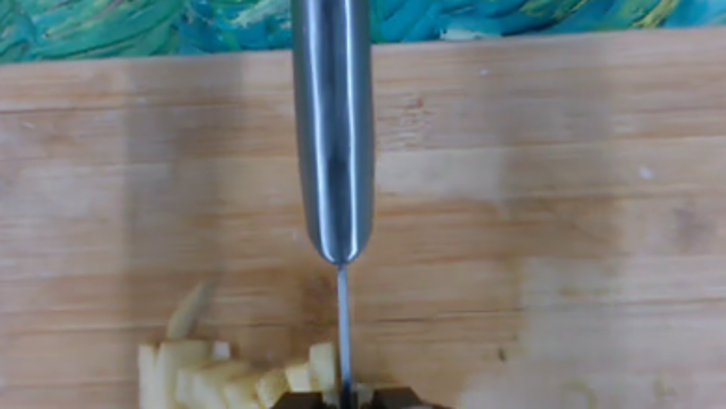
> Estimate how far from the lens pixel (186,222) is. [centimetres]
30.4 cm
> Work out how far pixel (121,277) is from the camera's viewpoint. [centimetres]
30.6 cm
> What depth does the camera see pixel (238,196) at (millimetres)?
303 mm
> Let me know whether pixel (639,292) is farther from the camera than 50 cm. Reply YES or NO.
NO
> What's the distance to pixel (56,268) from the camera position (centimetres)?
30.7 cm
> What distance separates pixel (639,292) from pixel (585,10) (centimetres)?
10.4 cm
